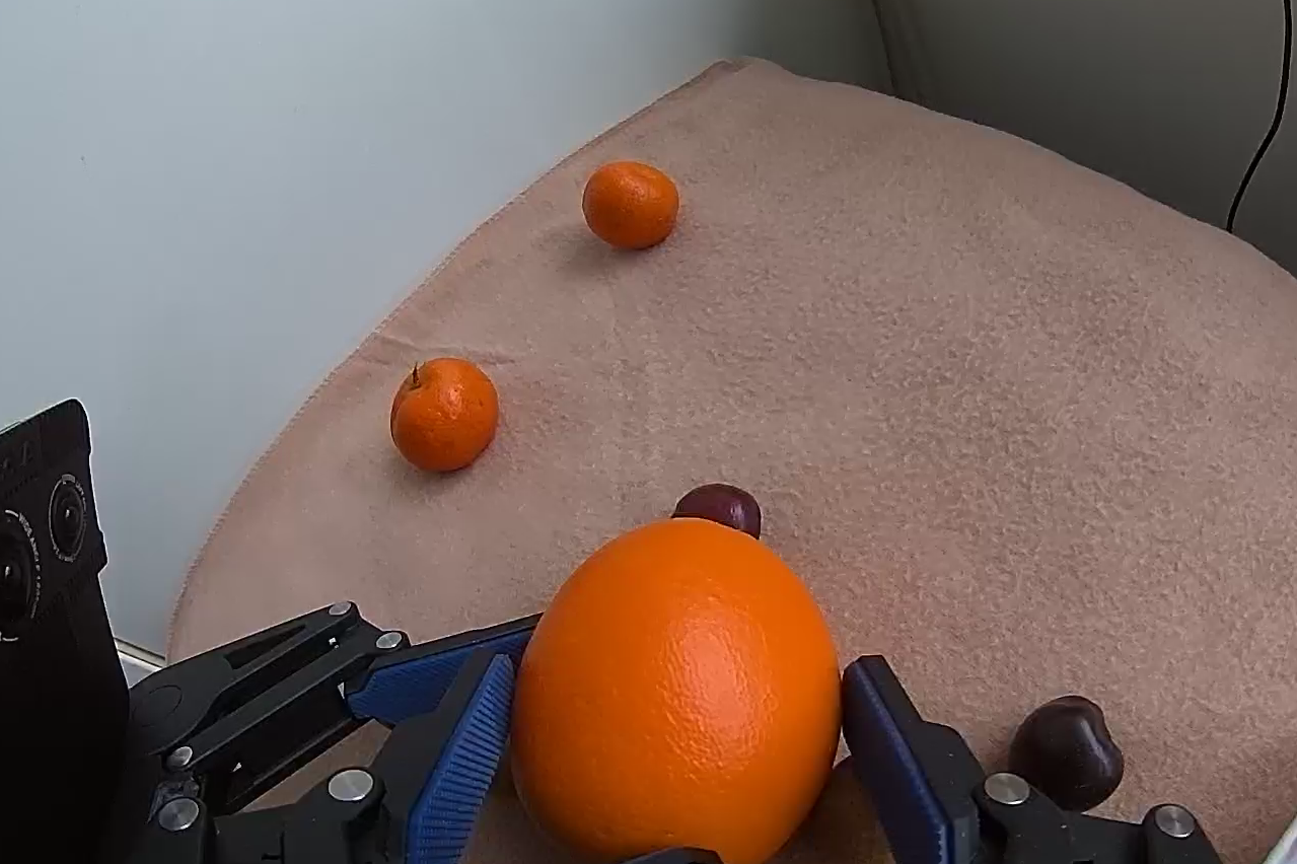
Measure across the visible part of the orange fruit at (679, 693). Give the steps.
Physical size: about 5.9 cm
Endpoints: (519, 673), (838, 714)
Size in the image = sqrt((838 - 519)^2 + (714 - 673)^2) = 322 px
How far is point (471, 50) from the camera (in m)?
0.212
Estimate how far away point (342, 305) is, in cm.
25.2
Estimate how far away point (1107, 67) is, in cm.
20.7
